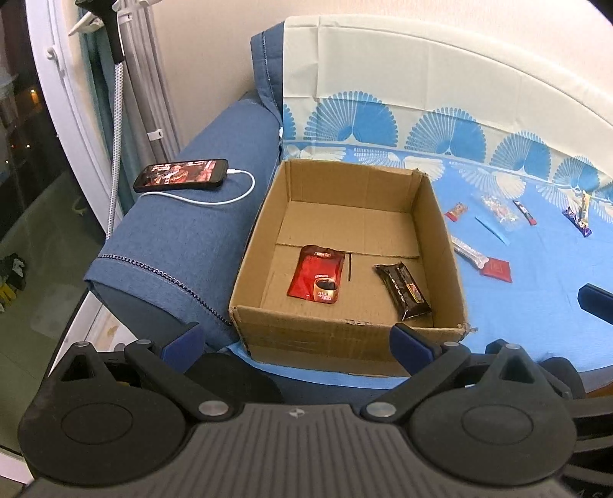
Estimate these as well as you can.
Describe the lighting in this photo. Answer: Bright and fairly even indoors.
Is the red coffee sachet at (317,278) in front of the small red candy at (456,212), as seen from the camera? Answer: Yes.
Find the depth of the phone at (182,174). Answer: Estimated at 16.9 inches.
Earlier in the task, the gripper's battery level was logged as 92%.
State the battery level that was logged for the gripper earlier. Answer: The gripper's battery level was logged as 92%.
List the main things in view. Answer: A cardboard box, a red packet, a dark brown packet, a phone with a white cable, a blue padded armrest, patterned blue fabric, small wrapped items and black gripper parts.
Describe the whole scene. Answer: An open cardboard box holding a red packet and a dark brown packet sits on blue fabric with a fan pattern, with several small wrapped items scattered to its right. A phone with a white cable plugged in rests on a blue padded armrest to the left. Black gripper parts with blue pads reach in from the bottom of the view.
Relative to the camera, is the point at (471,254) farther off than the dark brown snack bar at (404,290)? Answer: Yes.
